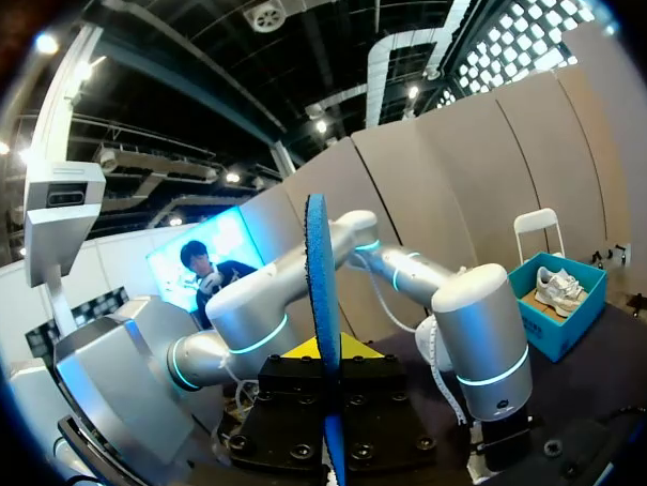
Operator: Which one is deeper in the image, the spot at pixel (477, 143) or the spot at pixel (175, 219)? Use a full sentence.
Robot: Between the spot at pixel (175, 219) and the spot at pixel (477, 143), the object deeper in the scene is the spot at pixel (175, 219).
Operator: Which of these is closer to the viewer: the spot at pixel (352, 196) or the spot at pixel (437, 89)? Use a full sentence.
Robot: Between the spot at pixel (352, 196) and the spot at pixel (437, 89), the one more in the foreground is the spot at pixel (352, 196).
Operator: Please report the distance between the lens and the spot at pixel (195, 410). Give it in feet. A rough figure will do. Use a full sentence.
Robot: Along the camera's viewing axis, the spot at pixel (195, 410) is 1 foot out.
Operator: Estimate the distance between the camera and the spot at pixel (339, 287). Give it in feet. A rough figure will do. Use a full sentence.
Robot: Relative to the camera, the spot at pixel (339, 287) sits at a depth of 7 feet.
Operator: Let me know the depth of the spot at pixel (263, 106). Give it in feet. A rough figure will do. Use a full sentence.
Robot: The spot at pixel (263, 106) lies at roughly 14 feet from the camera.
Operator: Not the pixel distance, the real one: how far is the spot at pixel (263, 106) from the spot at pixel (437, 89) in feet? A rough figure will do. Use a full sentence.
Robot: Measured in 3D, the distance from the spot at pixel (263, 106) to the spot at pixel (437, 89) is 15 feet.
